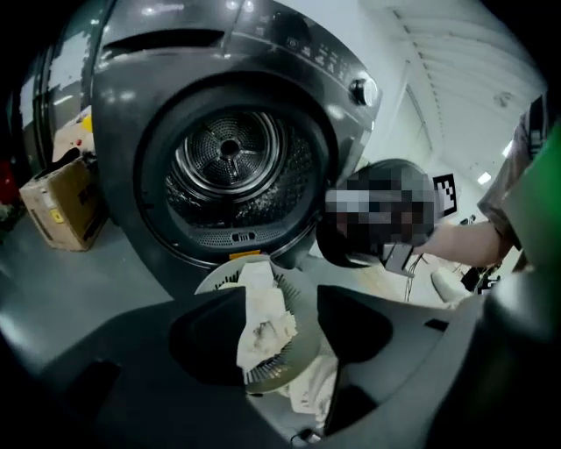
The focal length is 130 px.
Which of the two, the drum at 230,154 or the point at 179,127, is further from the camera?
It's the drum at 230,154.

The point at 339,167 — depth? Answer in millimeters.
The point at 339,167 sits about 313 millimeters away.

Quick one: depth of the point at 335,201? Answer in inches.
6.9 inches, roughly.

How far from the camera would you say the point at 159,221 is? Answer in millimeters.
Roughly 222 millimeters.

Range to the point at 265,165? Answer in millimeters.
Approximately 708 millimeters.

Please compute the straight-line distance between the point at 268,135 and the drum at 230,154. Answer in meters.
Best guess: 0.217 meters.

